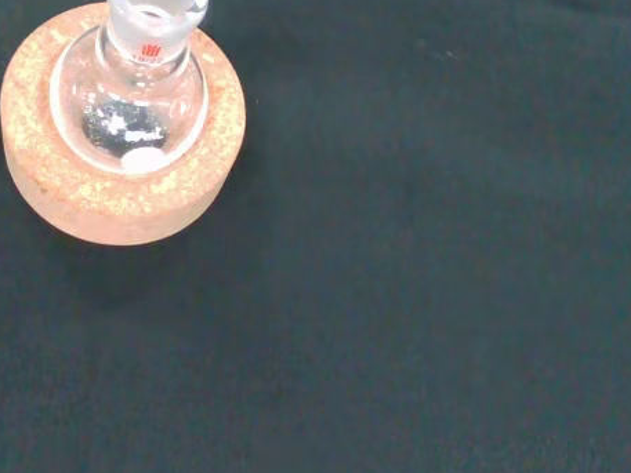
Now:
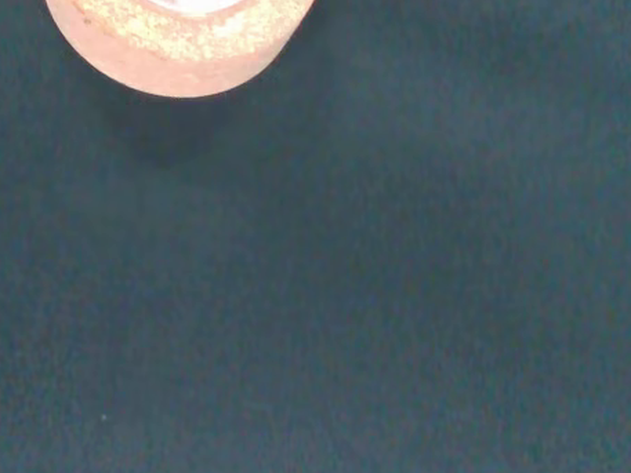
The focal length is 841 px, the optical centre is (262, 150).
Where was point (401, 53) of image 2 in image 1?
[321, 190]
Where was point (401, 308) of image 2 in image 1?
[335, 419]
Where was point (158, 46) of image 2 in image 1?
[104, 206]
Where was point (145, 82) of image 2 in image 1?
[97, 235]
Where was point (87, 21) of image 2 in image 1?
[44, 190]
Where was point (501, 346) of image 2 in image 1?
[428, 448]
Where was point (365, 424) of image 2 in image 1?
out of view
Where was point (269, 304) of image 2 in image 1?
[216, 425]
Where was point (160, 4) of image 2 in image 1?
[106, 170]
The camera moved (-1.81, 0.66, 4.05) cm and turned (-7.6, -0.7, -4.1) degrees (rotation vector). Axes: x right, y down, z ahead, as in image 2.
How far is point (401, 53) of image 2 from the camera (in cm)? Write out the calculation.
Same point in image 1: (321, 190)
Lens distortion: small
With the camera's turn undone = (321, 190) rotated by (7.6, 0.7, 4.1) degrees = (332, 83)
Parallax in x = 332 − 401 = -69 px
Pixels from centre = 332 − 262 = 70 px
Depth = (focal length × move right − pixels from centre × move ahead) ÷ parallax = (841 × (-1.81) − 70 × 4.05) ÷ (-69) = (-1522.21 − 283.5) ÷ (-69) = -1805.71 ÷ (-69) = 26.2 cm
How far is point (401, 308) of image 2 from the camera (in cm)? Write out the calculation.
Same point in image 1: (335, 419)
Lens distortion: small
With the camera's turn undone = (335, 419) rotated by (7.6, 0.7, 4.1) degrees = (328, 305)
Parallax in x = 328 − 401 = -73 px
Pixels from centre = 328 − 262 = 66 px
Depth = (focal length × move right − pixels from centre × move ahead) ÷ parallax = (841 × (-1.81) − 66 × 4.05) ÷ (-73) = (-1522.21 − 267.3) ÷ (-73) = -1789.51 ÷ (-73) = 24.5 cm
